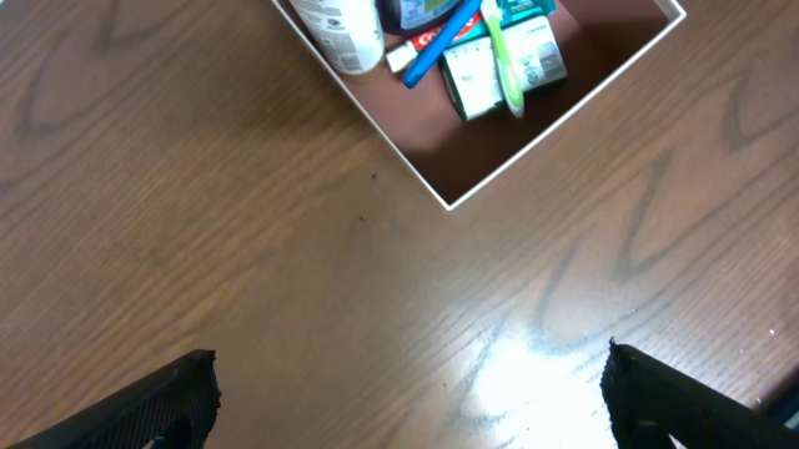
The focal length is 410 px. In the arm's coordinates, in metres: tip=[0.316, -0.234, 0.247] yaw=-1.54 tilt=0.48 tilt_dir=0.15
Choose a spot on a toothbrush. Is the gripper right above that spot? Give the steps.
Toothbrush: pixel (512, 101)
Spot straight below the gripper: (419, 270)
Offset right in the image: about 0.068 m
Offset up in the image: about 0.130 m
Image right, in the arm's axes = (cos(yaw), sin(yaw)) = (cos(-1.54), sin(-1.54)) = (0.031, -1.000)
Image up, in the arm's axes = (-sin(yaw), cos(yaw)) = (1.000, 0.031)
Move = offset right * image right + offset up * image up = 0.068 * (0.031, -1.000) + 0.130 * (1.000, 0.031) = (0.132, -0.064) m
Target = tip + move = (0.316, -0.234) + (0.132, -0.064) = (0.448, -0.298) m
Distance to move = sqrt(0.132^2 + (-0.064)^2) = 0.147 m
Lined up (within 0.02 m)? 0.147 >= 0.02, so no
